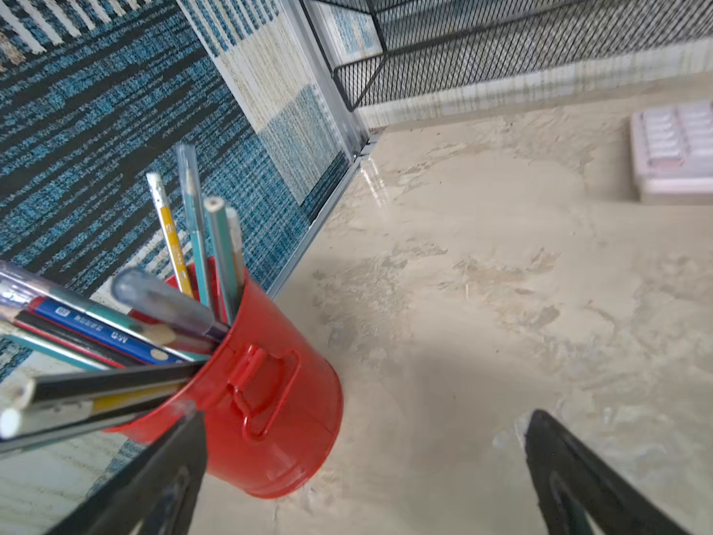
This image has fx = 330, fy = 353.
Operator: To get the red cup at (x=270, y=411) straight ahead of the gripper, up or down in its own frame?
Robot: down
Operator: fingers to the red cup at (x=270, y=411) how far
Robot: about 0.100 metres
